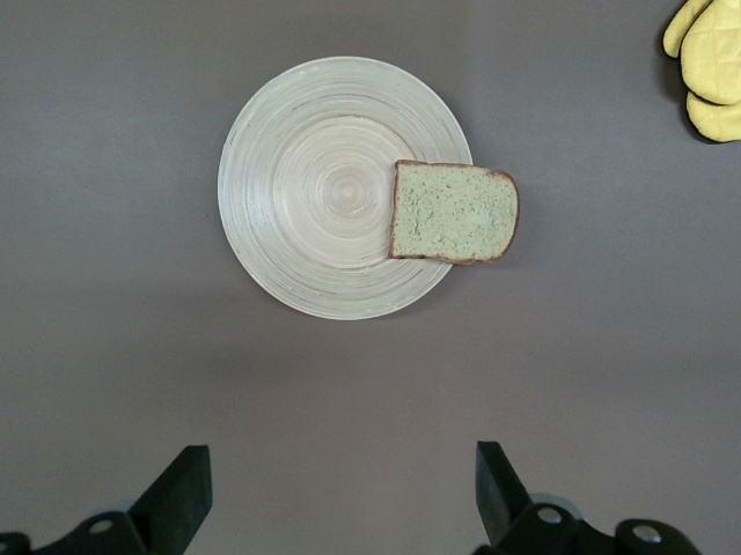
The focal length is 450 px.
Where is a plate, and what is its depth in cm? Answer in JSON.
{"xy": [307, 231], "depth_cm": 55.3}
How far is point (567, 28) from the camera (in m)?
0.516
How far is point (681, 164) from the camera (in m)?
0.535
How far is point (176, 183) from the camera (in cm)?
55.8
